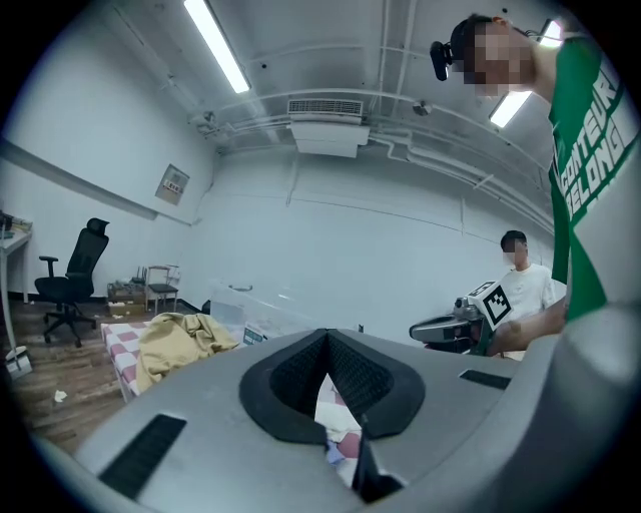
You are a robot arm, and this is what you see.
whether the spot at pixel (197,198) is farther from the viewer than the spot at pixel (302,130)
Return JSON.
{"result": true}
I want the one farther from the camera, the spot at pixel (227,342) or the spot at pixel (409,203). Return JSON.
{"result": "spot at pixel (409,203)"}
The spot at pixel (393,284) is how far from the camera in metres? No need to be exact. Return JSON.
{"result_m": 1.8}
how far away is the spot at pixel (342,297) from the camera in this shot
[metres] No need to be exact. Return JSON.
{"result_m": 1.8}
Under 2.8m from the camera, the spot at pixel (266,257)? Return JSON.
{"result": true}
What is the true 3D distance from the spot at pixel (409,203) to the spot at pixel (342,297) in metres? No need to be exact. Return JSON.
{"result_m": 1.6}
